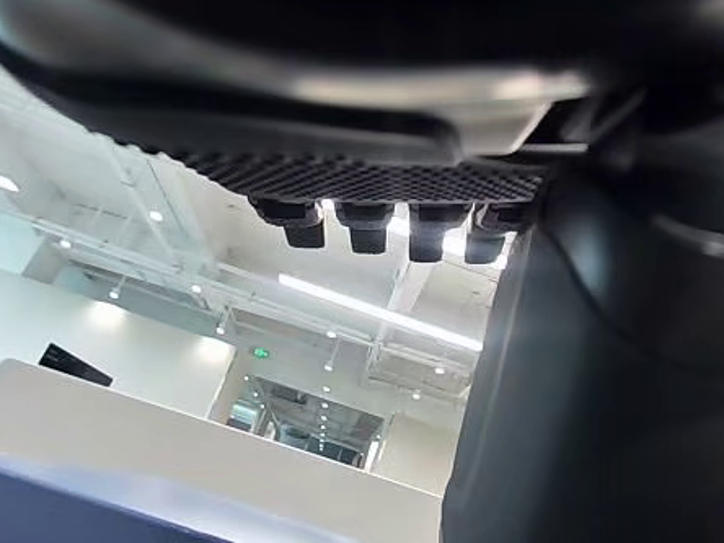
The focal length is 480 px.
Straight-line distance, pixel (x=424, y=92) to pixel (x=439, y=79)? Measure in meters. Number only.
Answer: 0.002
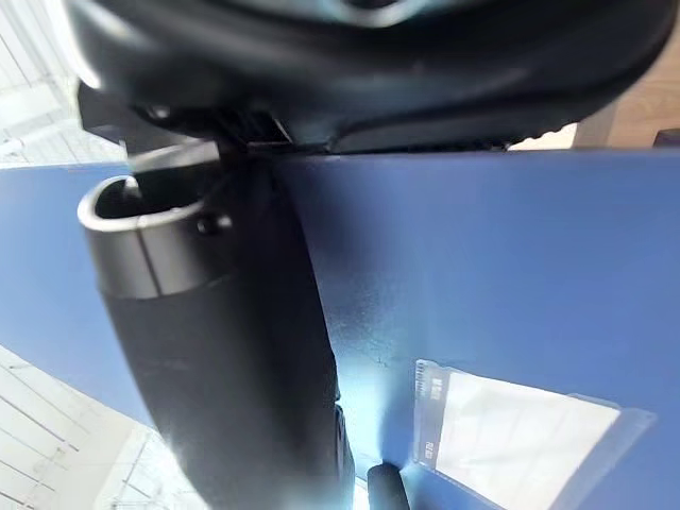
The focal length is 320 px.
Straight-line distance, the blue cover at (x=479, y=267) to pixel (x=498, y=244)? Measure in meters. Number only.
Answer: 0.006
